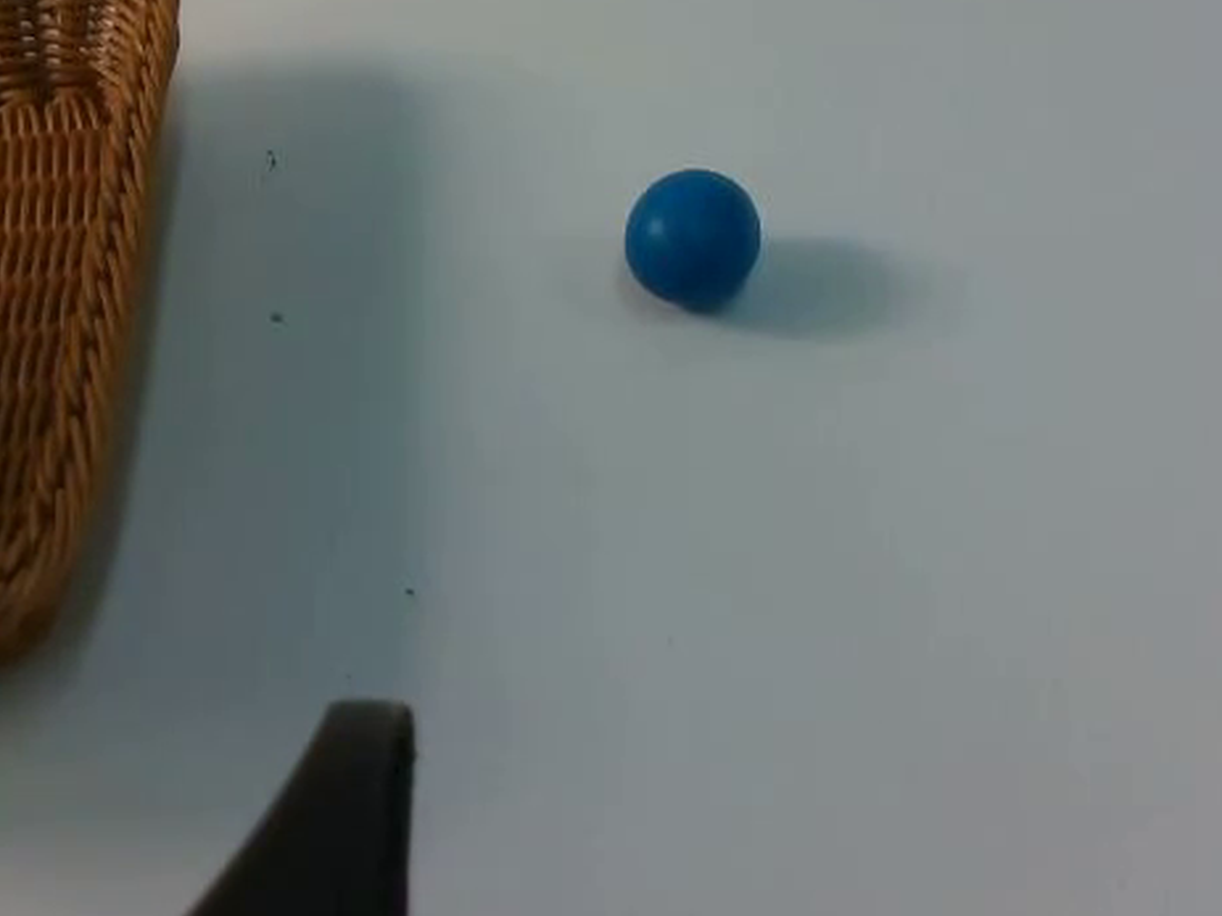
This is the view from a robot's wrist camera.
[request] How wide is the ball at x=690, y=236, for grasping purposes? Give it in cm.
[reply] Best guess: 4.2 centimeters.
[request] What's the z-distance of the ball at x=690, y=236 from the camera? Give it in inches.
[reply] 19.1 inches, roughly.
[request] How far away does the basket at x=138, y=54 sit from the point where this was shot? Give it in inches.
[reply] Maybe 20.0 inches.
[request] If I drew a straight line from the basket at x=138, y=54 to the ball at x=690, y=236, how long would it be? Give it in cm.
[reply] The distance is about 18.2 centimeters.
